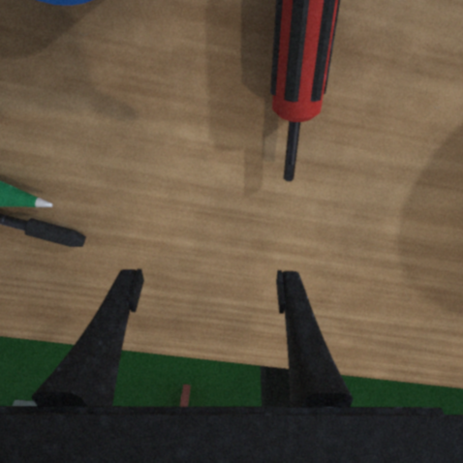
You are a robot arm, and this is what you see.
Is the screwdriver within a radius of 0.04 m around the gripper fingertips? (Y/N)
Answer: N
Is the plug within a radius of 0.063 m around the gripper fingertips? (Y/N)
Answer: N
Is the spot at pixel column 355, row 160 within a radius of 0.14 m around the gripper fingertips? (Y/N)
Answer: Y
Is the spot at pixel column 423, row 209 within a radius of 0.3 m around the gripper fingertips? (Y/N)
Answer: Y
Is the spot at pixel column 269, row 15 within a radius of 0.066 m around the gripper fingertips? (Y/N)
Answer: N
